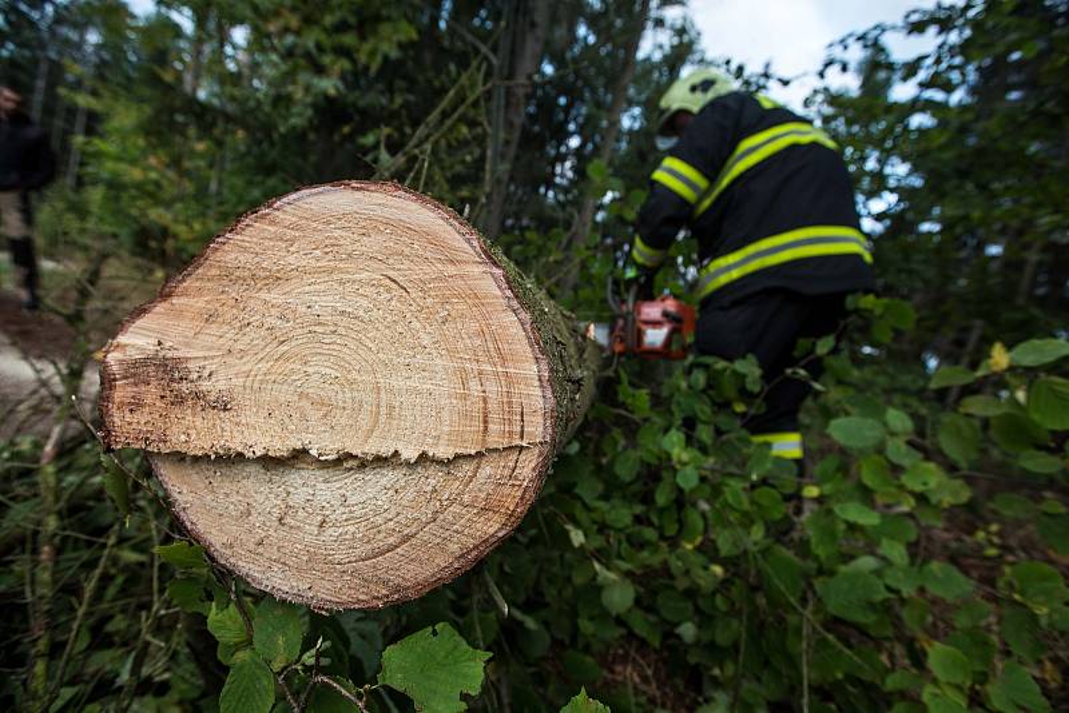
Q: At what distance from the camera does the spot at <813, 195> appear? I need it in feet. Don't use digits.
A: seven feet
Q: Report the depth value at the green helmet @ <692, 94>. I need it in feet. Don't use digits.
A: eight feet
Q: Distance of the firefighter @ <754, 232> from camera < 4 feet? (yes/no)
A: no
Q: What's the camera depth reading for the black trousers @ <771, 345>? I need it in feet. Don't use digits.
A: seven feet
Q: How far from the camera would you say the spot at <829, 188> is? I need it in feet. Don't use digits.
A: seven feet
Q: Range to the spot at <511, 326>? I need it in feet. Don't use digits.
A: three feet
